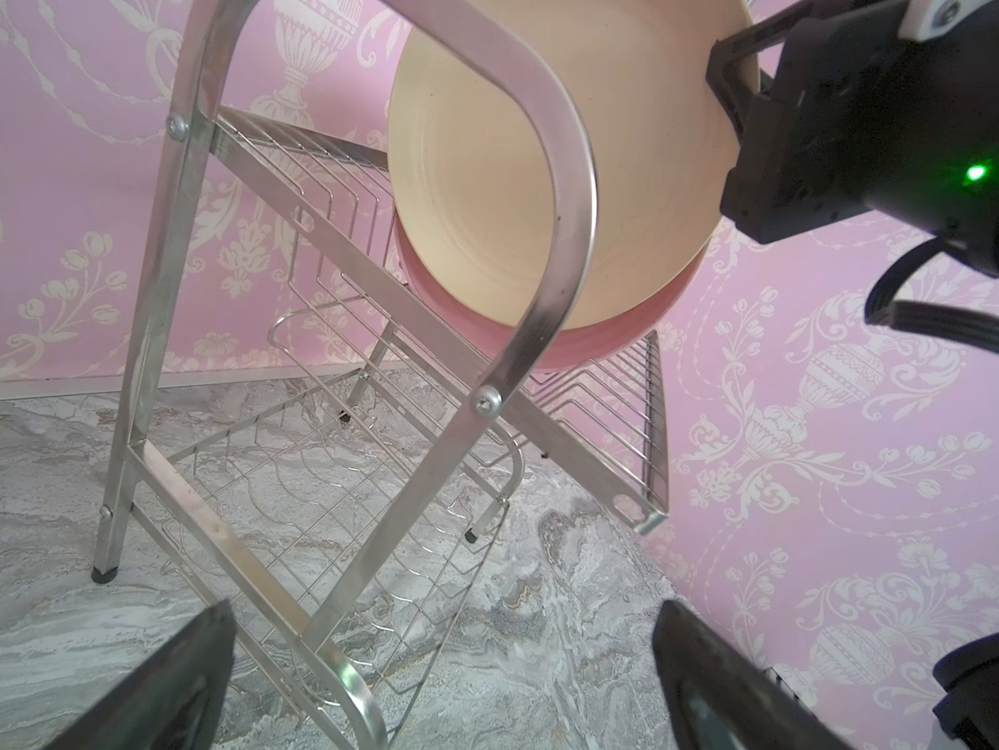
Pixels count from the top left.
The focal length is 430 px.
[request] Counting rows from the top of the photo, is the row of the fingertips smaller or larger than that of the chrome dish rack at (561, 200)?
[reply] larger
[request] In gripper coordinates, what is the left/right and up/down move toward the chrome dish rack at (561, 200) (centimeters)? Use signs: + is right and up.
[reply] 3.3, 7.5
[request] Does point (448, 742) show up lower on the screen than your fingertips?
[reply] yes
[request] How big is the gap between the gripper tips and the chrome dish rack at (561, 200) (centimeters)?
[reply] 10.6
